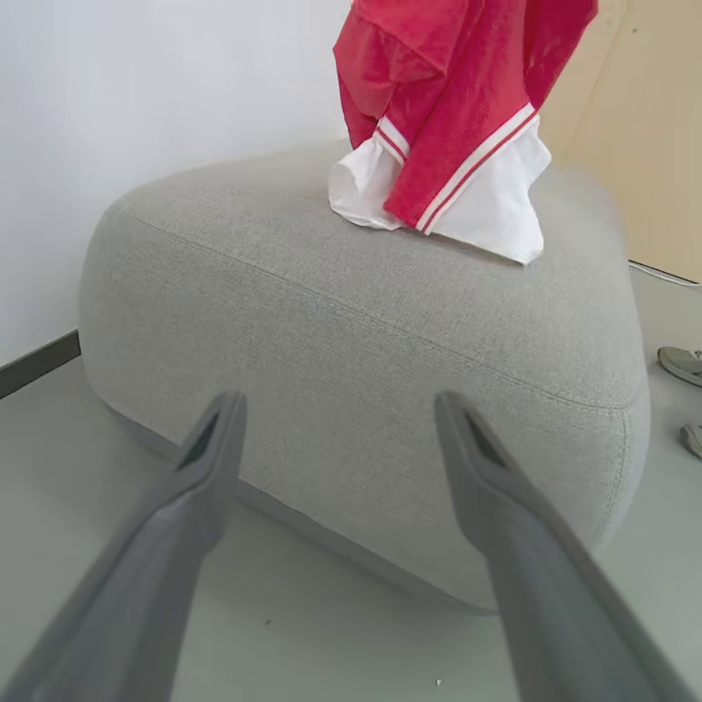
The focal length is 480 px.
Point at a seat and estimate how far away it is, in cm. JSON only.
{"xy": [352, 321], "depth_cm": 37.1}
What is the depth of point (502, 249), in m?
0.406
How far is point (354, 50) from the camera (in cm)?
37.7
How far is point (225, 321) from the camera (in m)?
0.402
